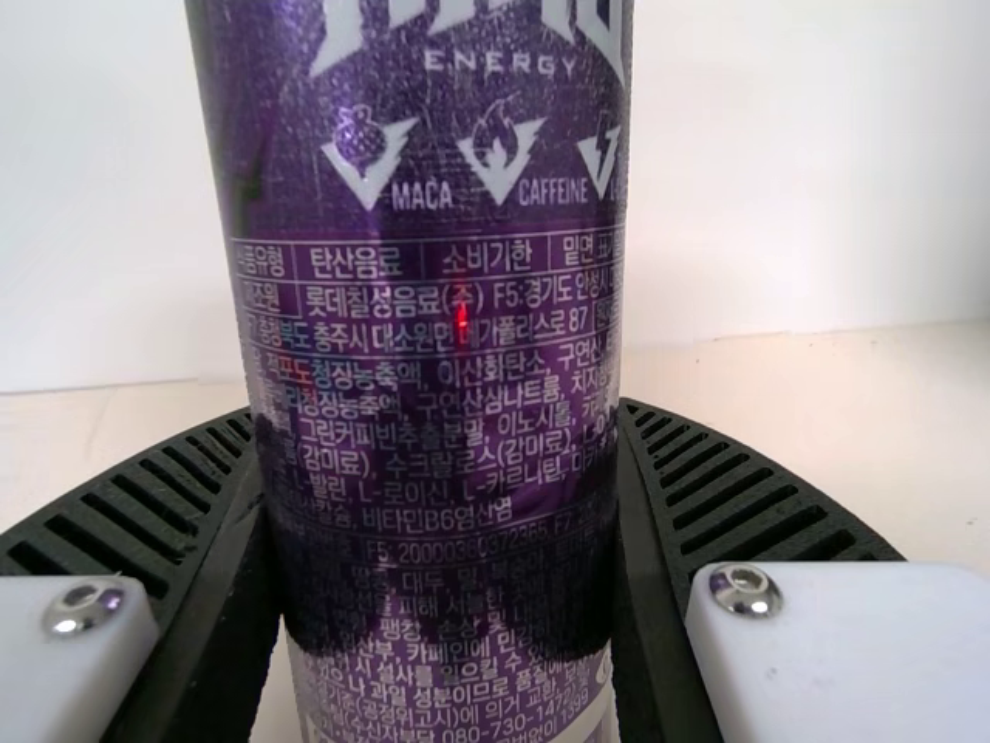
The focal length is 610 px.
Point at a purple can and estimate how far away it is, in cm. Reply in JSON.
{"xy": [421, 155], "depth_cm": 6.5}
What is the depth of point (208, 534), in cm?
8.5
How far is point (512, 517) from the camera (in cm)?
7.8
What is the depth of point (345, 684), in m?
0.09
